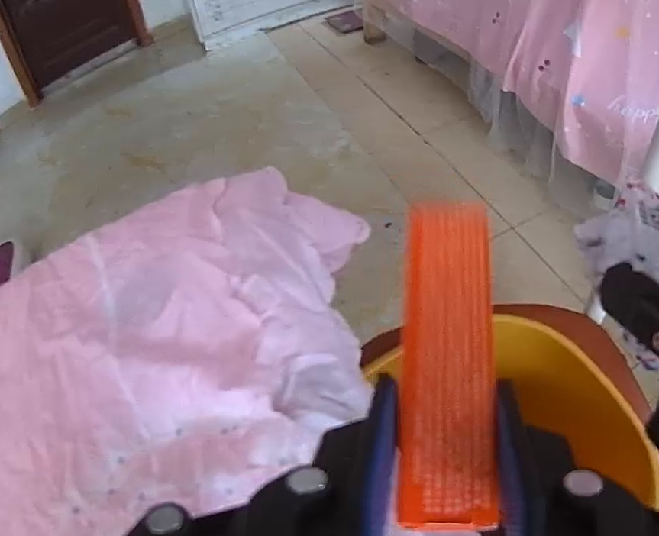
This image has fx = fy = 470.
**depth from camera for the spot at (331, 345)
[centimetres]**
23.7

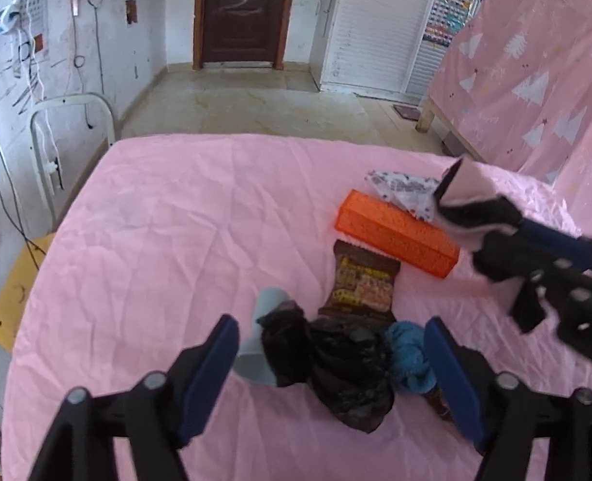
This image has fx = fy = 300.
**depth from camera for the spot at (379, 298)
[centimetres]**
16.2

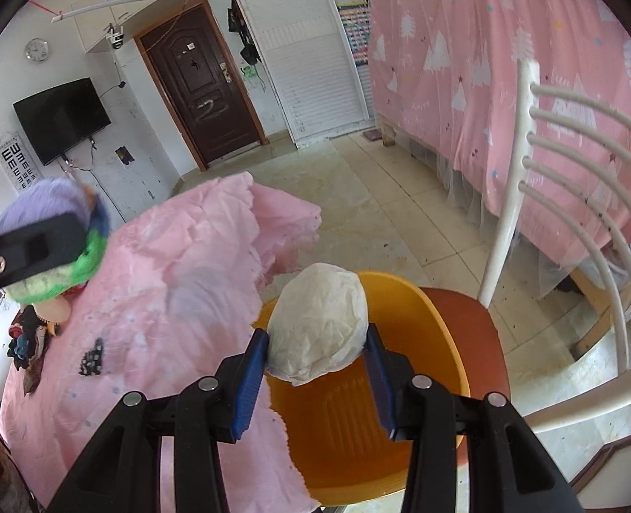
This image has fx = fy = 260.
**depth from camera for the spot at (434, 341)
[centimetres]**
22.3

